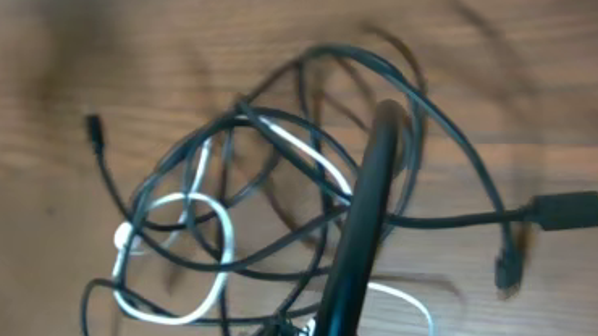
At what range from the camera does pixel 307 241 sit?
0.331 metres

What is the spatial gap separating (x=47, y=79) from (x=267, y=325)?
0.922ft

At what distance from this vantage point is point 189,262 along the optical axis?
14.41 inches

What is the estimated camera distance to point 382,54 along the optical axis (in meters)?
0.323

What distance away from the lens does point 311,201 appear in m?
0.333

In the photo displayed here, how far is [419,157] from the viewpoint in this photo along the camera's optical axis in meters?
0.308

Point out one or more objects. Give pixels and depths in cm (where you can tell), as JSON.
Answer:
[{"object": "knot", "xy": [218, 235], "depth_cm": 35.8}, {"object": "black cable", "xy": [367, 193]}]

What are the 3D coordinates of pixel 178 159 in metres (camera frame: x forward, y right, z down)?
(0.378, -0.087, -0.006)

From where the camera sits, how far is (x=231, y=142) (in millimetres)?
361

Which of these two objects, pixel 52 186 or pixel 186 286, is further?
pixel 52 186

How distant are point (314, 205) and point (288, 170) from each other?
0.096 ft

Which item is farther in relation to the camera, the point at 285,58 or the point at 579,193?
the point at 285,58

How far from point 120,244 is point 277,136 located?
0.151 meters

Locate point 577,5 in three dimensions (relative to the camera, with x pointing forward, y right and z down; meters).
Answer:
(0.280, 0.149, -0.087)

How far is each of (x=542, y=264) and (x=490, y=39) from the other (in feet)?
0.415

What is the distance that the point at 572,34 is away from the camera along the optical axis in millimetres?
280

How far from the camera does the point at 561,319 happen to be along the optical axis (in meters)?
0.269

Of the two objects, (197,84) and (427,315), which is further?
(197,84)
